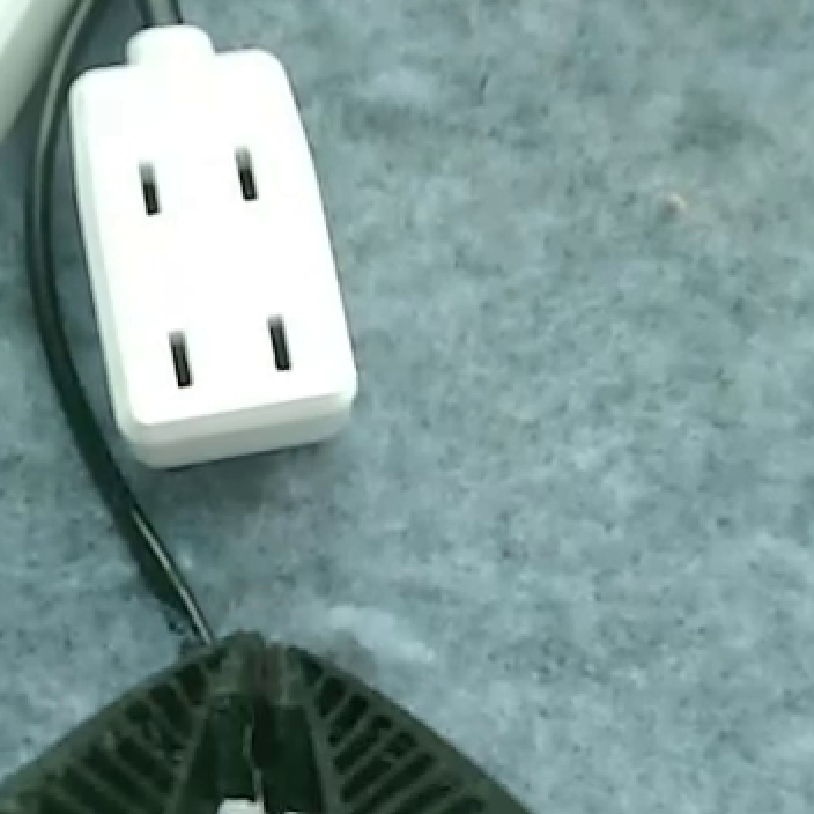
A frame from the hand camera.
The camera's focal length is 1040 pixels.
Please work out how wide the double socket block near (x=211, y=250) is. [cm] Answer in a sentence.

The double socket block near (x=211, y=250) is roughly 3 cm across.

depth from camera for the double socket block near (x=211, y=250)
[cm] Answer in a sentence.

In camera coordinates, the double socket block near (x=211, y=250) has a depth of 13 cm.

